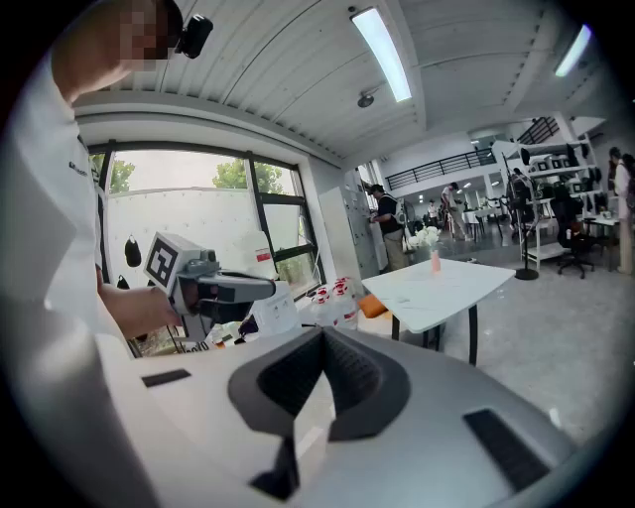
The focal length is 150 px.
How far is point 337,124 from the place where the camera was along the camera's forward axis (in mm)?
1997

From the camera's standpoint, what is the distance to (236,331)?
130.7 centimetres

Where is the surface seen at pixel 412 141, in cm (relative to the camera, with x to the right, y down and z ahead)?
(170.9, -214.5, 222.8)

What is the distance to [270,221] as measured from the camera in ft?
6.724

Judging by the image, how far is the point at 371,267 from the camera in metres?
2.549

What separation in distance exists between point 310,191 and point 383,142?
6.143 feet

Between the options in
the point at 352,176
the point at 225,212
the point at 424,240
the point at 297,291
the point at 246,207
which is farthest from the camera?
the point at 352,176

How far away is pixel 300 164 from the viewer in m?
2.431

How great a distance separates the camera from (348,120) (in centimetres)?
193.0

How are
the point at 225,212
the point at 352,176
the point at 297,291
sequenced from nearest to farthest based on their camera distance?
the point at 225,212 → the point at 297,291 → the point at 352,176

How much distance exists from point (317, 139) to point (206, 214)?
7.265ft

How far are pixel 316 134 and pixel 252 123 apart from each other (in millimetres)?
1160

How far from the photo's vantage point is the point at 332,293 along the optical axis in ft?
5.854

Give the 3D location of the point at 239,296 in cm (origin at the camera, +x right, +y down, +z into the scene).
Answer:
(-11.3, 5.8, 18.2)

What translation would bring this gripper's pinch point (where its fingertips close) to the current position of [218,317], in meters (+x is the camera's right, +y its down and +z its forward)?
(-0.164, 0.052, 0.099)

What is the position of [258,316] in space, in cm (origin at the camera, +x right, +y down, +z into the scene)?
(-57.4, 56.1, 120.8)

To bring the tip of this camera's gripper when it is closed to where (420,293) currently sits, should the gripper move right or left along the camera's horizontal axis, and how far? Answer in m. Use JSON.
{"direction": "right", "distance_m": 0.492}

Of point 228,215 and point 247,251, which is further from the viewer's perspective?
point 228,215

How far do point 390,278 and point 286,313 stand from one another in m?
0.925

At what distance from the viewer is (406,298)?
26.12 inches

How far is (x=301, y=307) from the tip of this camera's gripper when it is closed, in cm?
178.4

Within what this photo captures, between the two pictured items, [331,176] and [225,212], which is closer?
[225,212]

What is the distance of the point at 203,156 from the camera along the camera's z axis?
52.52 inches

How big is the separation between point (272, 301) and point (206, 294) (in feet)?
3.564

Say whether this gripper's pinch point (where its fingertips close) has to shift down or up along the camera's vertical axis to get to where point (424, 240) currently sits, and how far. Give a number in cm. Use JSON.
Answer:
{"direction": "up", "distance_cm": 12.7}

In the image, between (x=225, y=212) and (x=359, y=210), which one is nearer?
(x=225, y=212)

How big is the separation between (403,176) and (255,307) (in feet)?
26.230
